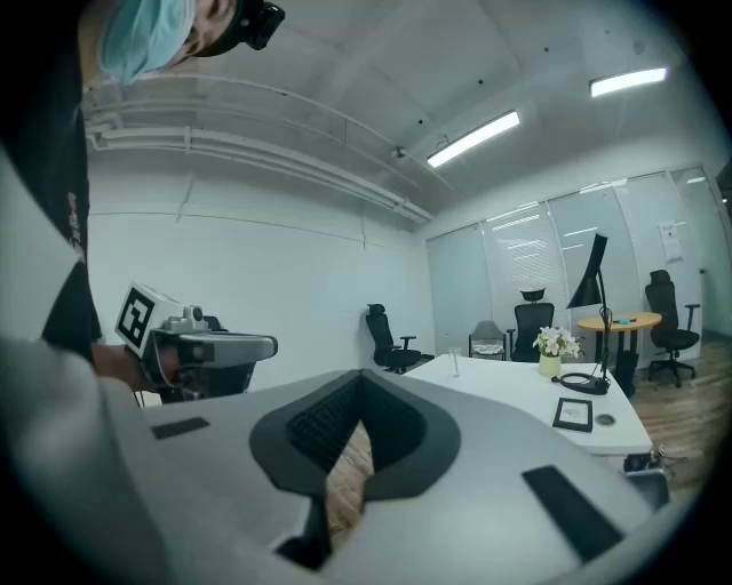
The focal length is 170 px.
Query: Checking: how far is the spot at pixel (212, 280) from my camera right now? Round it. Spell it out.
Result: One hundred fifty centimetres.
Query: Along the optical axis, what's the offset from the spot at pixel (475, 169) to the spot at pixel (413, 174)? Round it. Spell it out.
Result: Fifty-seven centimetres.
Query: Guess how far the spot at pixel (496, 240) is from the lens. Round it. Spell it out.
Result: Two hundred twenty-eight centimetres.
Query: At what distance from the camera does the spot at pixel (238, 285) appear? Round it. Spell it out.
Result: One hundred sixty-six centimetres.
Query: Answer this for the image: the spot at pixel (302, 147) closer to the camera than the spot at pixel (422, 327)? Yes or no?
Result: Yes.
